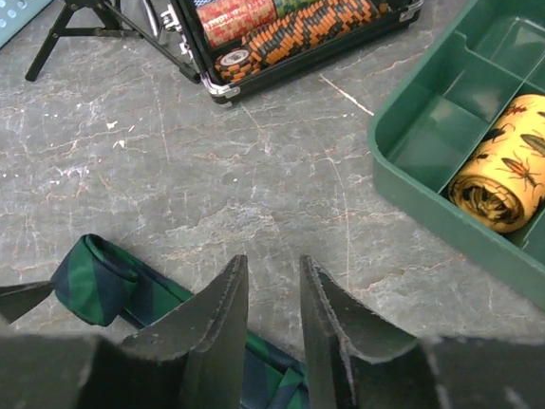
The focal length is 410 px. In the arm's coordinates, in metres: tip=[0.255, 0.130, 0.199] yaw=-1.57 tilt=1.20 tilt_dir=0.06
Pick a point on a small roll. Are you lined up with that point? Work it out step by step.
Small roll: pixel (516, 167)
Spot straight below the gripper: (310, 308)
Gap right in the picture ≈ 0.137 m
Gap up in the picture ≈ 0.078 m
Picture right, in the arm's axes = (cos(yaw), sin(yaw)) = (cos(-1.57), sin(-1.57)) = (0.001, -1.000)
Picture up, in the arm's axes = (-sin(yaw), cos(yaw)) = (1.000, 0.001)
Move = gap right × picture right + gap up × picture up = 0.137 × (0.001, -1.000) + 0.078 × (1.000, 0.001) = (0.078, -0.137) m
Goal = tip + move = (0.255, 0.130) + (0.078, -0.137) = (0.333, -0.007) m
Length of the move = √(0.078² + (-0.137)²) = 0.158 m
Lined up (within 0.02 m)? 0.158 ≥ 0.02, so no
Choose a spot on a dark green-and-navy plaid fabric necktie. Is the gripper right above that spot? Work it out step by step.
Dark green-and-navy plaid fabric necktie: pixel (107, 287)
Spot straight below the gripper: (310, 308)
Gap right in the picture ≈ -0.152 m
Gap up in the picture ≈ 0.014 m
Picture right, in the arm's axes = (cos(yaw), sin(yaw)) = (cos(-1.57), sin(-1.57)) = (0.001, -1.000)
Picture up, in the arm's axes = (-sin(yaw), cos(yaw)) = (1.000, 0.001)
Move = gap right × picture right + gap up × picture up = -0.152 × (0.001, -1.000) + 0.014 × (1.000, 0.001) = (0.014, 0.152) m
Goal = tip + move = (0.255, 0.130) + (0.014, 0.152) = (0.269, 0.282) m
Length of the move = √(0.014² + 0.152²) = 0.153 m
Lined up (within 0.02 m)? 0.153 ≥ 0.02, so no
